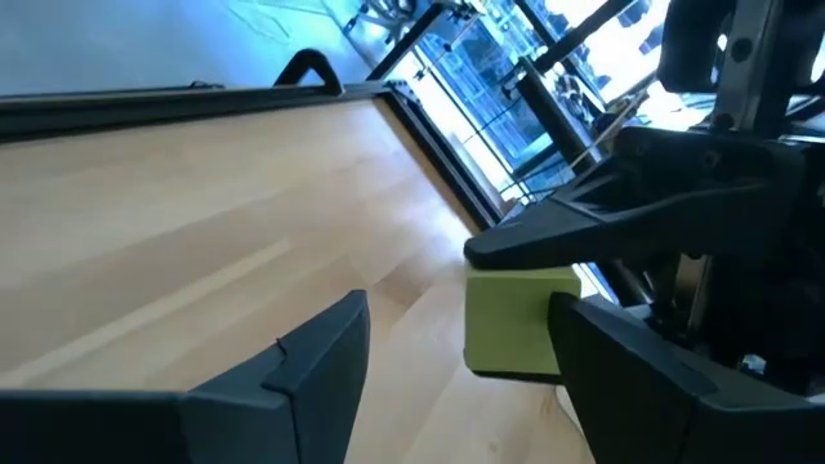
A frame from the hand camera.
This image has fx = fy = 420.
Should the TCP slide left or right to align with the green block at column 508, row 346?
Right
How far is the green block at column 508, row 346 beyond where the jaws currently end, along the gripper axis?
0.2 inches
